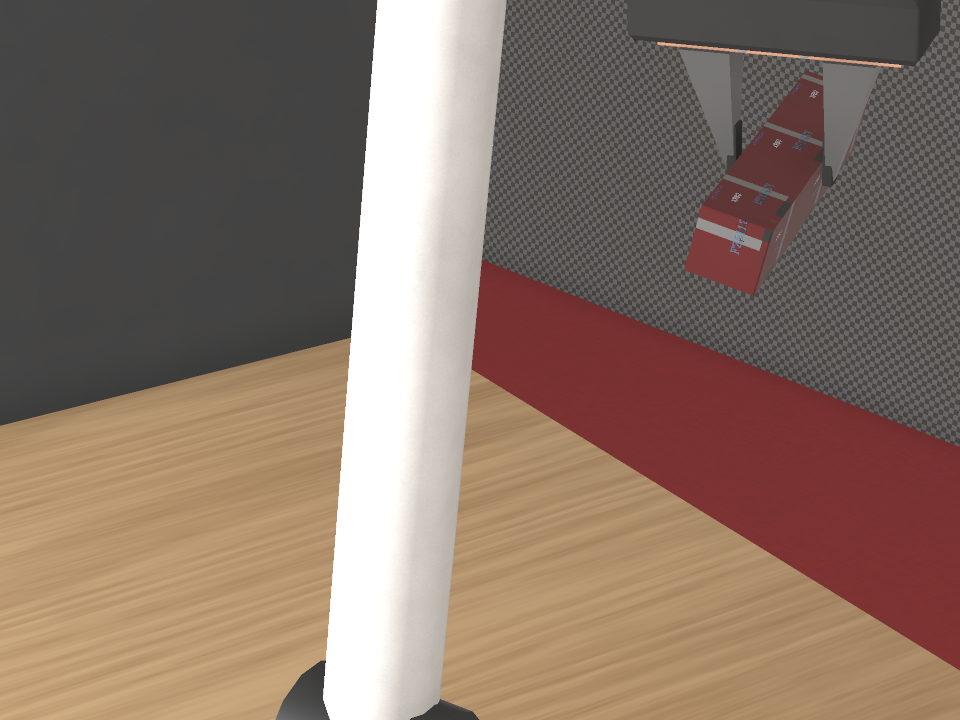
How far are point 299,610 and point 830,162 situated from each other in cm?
40.0

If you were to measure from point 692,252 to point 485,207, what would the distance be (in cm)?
27.0

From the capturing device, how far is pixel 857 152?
3.687 meters

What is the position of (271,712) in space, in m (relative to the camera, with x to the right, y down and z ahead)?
(-0.113, 0.191, 1.401)

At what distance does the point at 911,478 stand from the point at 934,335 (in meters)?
0.218

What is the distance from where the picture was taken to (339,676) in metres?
1.171

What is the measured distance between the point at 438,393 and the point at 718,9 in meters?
0.354

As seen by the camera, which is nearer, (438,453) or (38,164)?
(438,453)

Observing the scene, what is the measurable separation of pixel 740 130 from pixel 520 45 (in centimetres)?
267.7

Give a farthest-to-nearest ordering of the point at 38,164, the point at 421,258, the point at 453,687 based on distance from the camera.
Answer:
the point at 38,164 → the point at 453,687 → the point at 421,258

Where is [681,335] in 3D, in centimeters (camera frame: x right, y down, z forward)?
(31.3, -3.8, 401.8)

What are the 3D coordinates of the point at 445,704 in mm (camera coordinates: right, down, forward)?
(-16, 158, 1190)

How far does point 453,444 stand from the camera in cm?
113.4

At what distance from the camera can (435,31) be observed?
105.8 centimetres

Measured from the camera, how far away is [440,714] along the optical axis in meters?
1.176

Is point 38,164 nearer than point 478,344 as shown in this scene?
Yes

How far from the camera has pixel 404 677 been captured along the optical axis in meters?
1.162

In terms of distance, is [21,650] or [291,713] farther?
[21,650]

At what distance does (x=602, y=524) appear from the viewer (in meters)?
1.613

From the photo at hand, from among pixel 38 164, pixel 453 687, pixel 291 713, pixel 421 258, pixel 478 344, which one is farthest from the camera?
pixel 478 344

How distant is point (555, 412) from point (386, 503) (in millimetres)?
2629

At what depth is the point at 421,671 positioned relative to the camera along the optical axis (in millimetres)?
1166

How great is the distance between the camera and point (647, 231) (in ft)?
13.140
